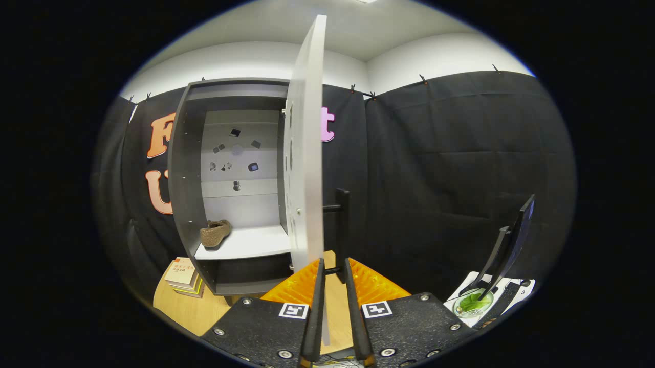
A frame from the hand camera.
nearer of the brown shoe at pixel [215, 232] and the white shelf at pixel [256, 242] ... the brown shoe
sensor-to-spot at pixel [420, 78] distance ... 798 millimeters
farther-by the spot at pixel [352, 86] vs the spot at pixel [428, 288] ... 237 millimeters
